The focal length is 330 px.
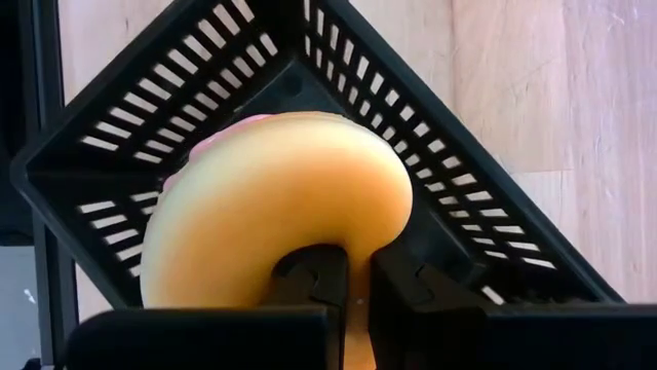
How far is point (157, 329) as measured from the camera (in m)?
0.035

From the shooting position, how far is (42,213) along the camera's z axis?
0.110m

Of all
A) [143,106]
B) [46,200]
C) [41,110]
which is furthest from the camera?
[41,110]

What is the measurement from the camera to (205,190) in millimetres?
79

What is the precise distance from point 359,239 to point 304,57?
0.303 ft

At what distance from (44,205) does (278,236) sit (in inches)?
3.39

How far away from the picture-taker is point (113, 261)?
0.115 metres

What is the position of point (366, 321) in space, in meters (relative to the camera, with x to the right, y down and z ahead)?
(0.010, 0.036, 0.088)

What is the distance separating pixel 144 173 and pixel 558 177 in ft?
0.588

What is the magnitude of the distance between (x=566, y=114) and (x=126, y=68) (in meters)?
0.171

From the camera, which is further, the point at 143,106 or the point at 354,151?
the point at 143,106

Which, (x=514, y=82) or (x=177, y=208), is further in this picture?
(x=514, y=82)

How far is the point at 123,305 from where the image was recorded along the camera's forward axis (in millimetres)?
109

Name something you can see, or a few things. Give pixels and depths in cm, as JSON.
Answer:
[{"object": "black basket", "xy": [494, 247], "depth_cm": 12.4}]

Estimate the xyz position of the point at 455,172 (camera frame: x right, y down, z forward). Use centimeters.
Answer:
(4.2, -0.3, 10.9)

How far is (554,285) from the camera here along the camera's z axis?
0.337ft

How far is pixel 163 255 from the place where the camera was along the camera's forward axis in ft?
0.270

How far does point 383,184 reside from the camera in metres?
0.083
